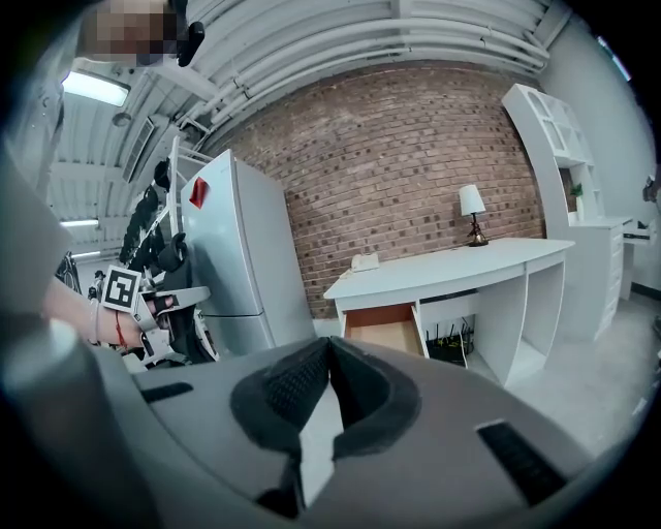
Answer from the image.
the open drawer camera depth - 63.0 cm
camera depth of the surface at (349, 223) - 108.2 cm
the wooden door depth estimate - Not in view
